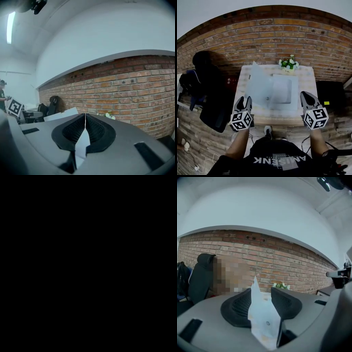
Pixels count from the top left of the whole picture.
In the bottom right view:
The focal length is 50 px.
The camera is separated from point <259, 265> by 57.3 centimetres.
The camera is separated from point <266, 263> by 58.5 centimetres.
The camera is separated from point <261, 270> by 57.7 centimetres.
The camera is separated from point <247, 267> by 55.2 centimetres.
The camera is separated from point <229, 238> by 50.3 centimetres.
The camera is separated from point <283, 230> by 45.8 centimetres.
